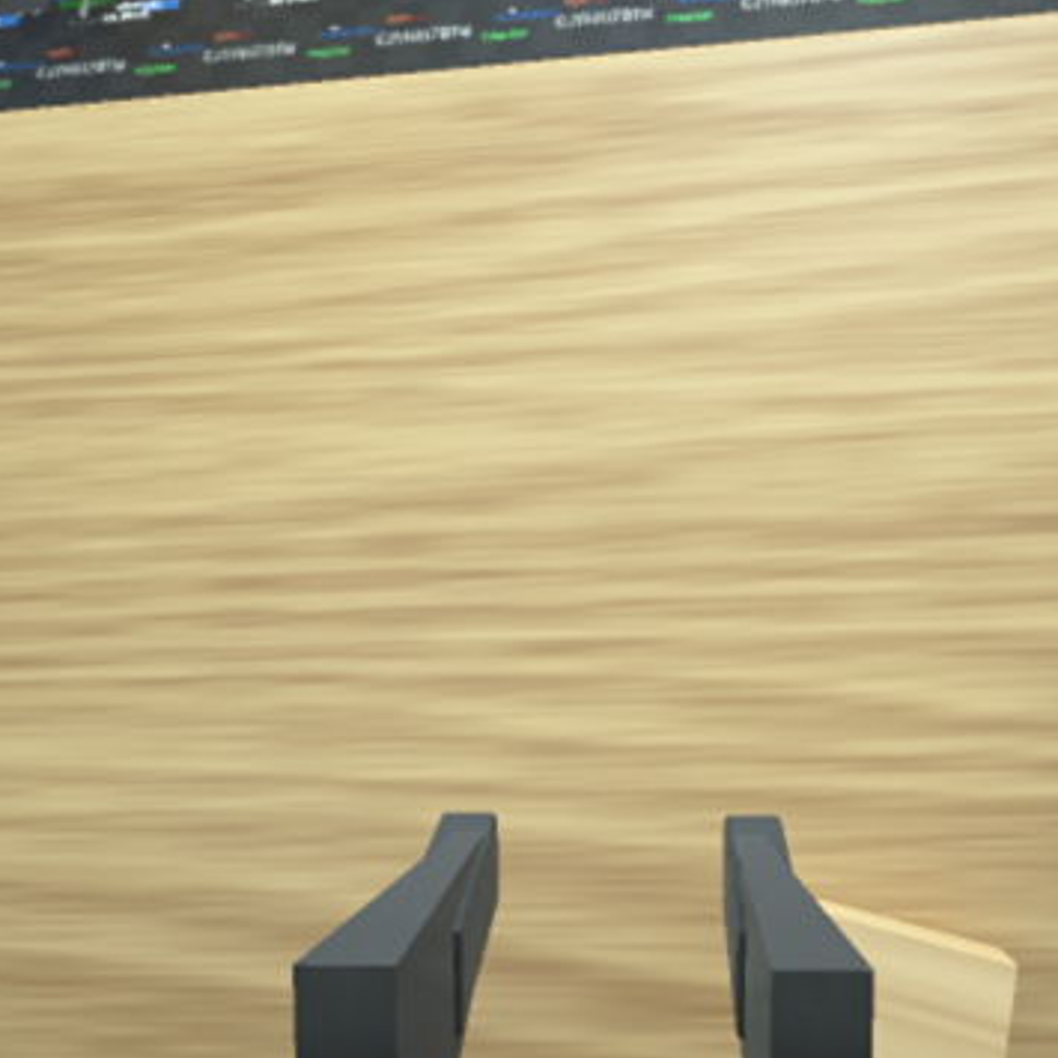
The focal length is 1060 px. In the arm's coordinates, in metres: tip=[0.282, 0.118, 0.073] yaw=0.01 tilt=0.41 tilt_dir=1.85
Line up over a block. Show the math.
Block: at (934, 1005)
Spot straight below the gripper: (656, 825)
Offset right in the picture ≈ 0.053 m
Offset up in the picture ≈ -0.029 m
Picture right, in the arm's axes = (cos(yaw), sin(yaw)) = (cos(0.01), sin(0.01)) = (1.000, 0.010)
Picture up, in the arm's axes = (-sin(yaw), cos(yaw)) = (-0.010, 1.000)
Move = offset right × picture right + offset up × picture up = 0.053 × (1.000, 0.010) + (-0.029) × (-0.010, 1.000) = (0.053, -0.028) m
New position = tip + move = (0.282, 0.118) + (0.053, -0.028) = (0.335, 0.090) m
Length of the move = √(0.053² + (-0.028)²) = 0.060 m
Lined up to begin with (within 0.02 m)? 0.060 ≥ 0.02, so no
